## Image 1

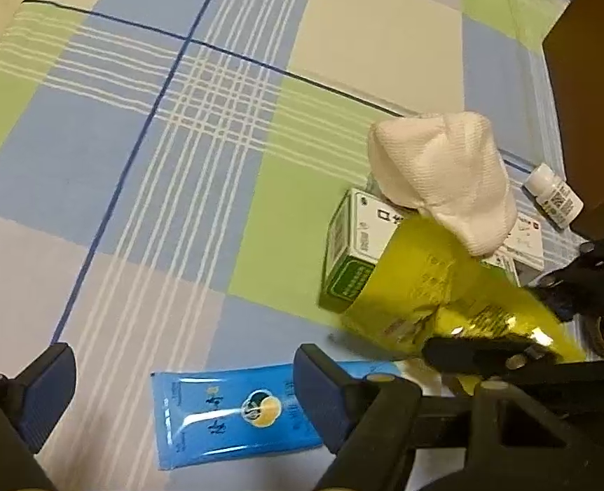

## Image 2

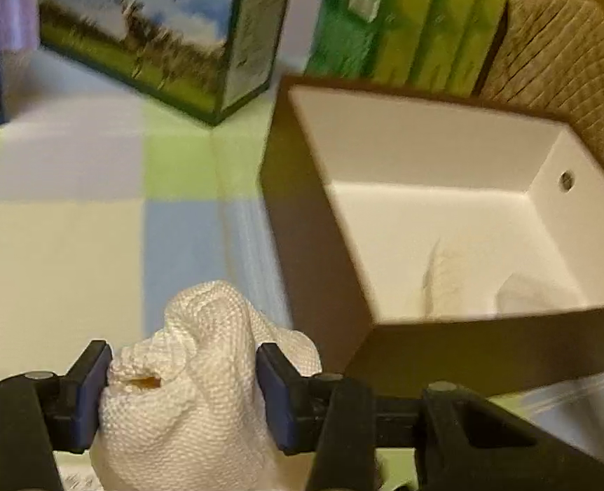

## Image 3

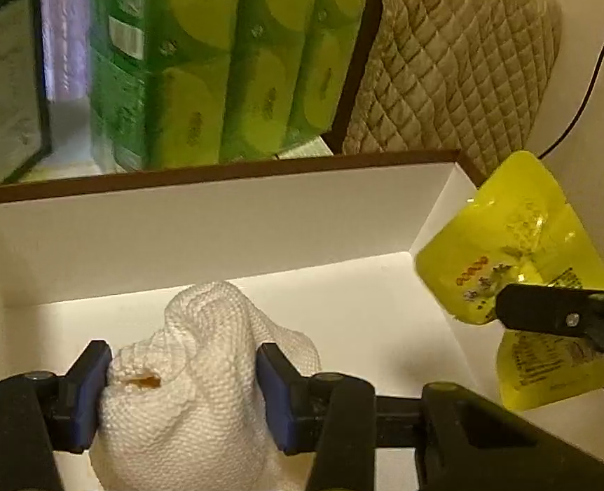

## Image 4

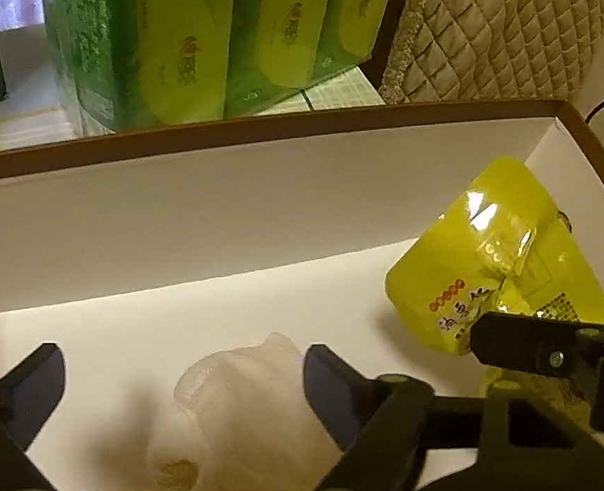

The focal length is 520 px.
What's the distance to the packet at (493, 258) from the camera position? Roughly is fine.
0.18 meters
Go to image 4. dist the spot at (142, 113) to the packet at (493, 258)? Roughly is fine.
0.20 meters
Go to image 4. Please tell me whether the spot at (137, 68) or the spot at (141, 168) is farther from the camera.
the spot at (137, 68)
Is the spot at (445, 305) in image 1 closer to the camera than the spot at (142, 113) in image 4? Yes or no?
yes
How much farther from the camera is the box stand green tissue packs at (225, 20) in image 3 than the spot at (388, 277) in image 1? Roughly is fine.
0.12 meters
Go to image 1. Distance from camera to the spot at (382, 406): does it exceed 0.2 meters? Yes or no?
no
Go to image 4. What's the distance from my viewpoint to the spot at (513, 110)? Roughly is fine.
0.24 meters
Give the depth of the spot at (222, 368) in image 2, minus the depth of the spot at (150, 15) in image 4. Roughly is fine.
-0.10 meters
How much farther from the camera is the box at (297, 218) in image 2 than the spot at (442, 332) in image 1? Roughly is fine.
0.16 meters
